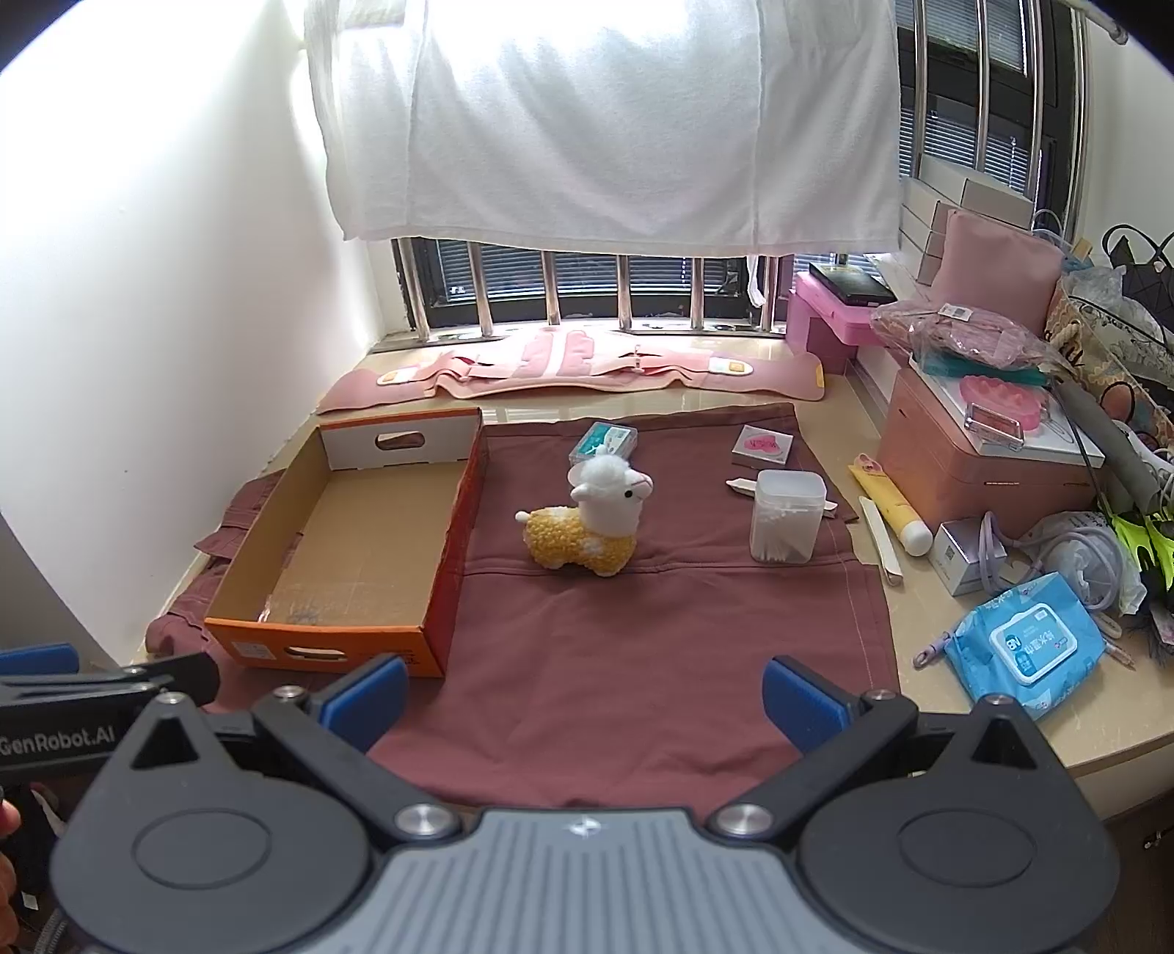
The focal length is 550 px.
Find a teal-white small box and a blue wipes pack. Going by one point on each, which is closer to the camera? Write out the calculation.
Teal-white small box: pixel (604, 439), depth ≈ 65.4 cm
Blue wipes pack: pixel (1028, 646), depth ≈ 37.1 cm
Comparison: 37.1 < 65.4
Closer to the camera: blue wipes pack
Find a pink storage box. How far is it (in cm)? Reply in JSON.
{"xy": [976, 456], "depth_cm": 42.9}
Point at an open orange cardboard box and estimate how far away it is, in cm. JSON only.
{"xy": [334, 646], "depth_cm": 41.2}
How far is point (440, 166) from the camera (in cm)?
71.3
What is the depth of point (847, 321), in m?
0.653
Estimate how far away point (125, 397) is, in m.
0.446
